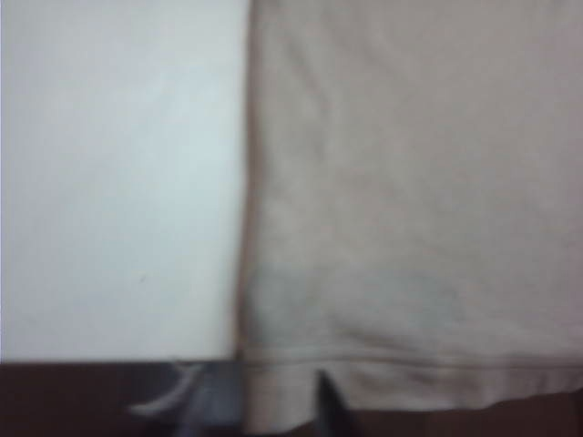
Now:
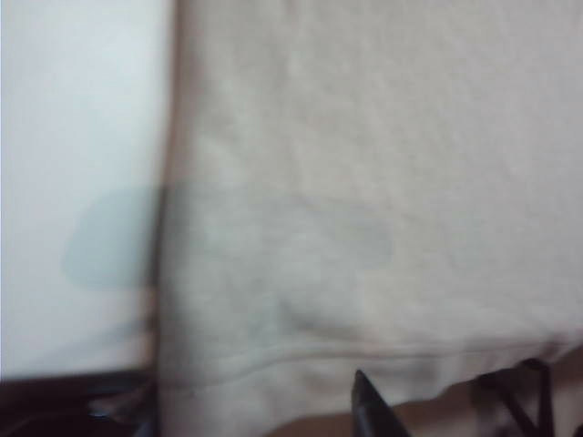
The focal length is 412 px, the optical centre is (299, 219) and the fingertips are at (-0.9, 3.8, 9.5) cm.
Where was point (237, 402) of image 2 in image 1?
[296, 381]
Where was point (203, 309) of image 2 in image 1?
[269, 315]
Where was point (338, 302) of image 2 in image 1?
[376, 317]
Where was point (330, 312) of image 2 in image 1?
[370, 325]
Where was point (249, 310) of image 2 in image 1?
[304, 318]
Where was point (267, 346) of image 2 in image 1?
[320, 345]
